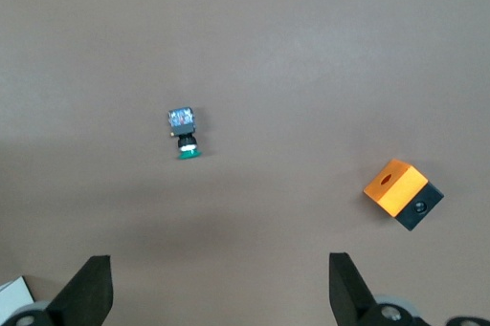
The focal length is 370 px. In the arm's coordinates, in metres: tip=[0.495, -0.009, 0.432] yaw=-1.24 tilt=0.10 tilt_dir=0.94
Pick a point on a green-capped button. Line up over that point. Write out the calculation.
Green-capped button: pixel (187, 132)
Going straight down, the gripper lands at: (251, 153)
Gap right in the picture: about -0.099 m
Gap up in the picture: about 0.036 m
Picture right, in the arm's axes = (cos(yaw), sin(yaw)) = (cos(-1.24), sin(-1.24)) = (0.325, -0.946)
Picture up, in the arm's axes = (-sin(yaw), cos(yaw)) = (0.946, 0.325)
Move = gap right * picture right + gap up * picture up = -0.099 * (0.325, -0.946) + 0.036 * (0.946, 0.325) = (0.002, 0.105) m
Goal = tip + move = (0.495, -0.009) + (0.002, 0.105) = (0.497, 0.096) m
Length of the move = sqrt(0.002^2 + 0.105^2) = 0.105 m
Lined up before moving (within 0.02 m)? 0.105 >= 0.02, so no
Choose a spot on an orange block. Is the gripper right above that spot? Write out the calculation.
Orange block: pixel (404, 195)
Going straight down, the gripper lands at: (251, 153)
Gap right in the picture: about 0.218 m
Gap up in the picture: about -0.055 m
Picture right, in the arm's axes = (cos(yaw), sin(yaw)) = (cos(-1.24), sin(-1.24)) = (0.325, -0.946)
Picture up, in the arm's axes = (-sin(yaw), cos(yaw)) = (0.946, 0.325)
Move = gap right * picture right + gap up * picture up = 0.218 * (0.325, -0.946) + (-0.055) * (0.946, 0.325) = (0.019, -0.224) m
Goal = tip + move = (0.495, -0.009) + (0.019, -0.224) = (0.514, -0.233) m
Length of the move = sqrt(0.019^2 + (-0.224)^2) = 0.225 m
Lined up (within 0.02 m)? 0.225 >= 0.02, so no
